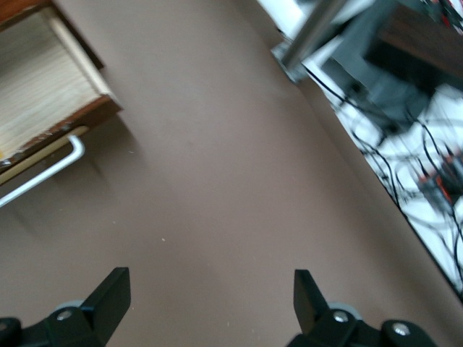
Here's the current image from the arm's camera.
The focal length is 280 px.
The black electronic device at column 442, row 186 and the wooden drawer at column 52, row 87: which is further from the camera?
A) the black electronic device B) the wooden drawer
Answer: A
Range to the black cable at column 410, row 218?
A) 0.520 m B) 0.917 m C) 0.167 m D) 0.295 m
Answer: A
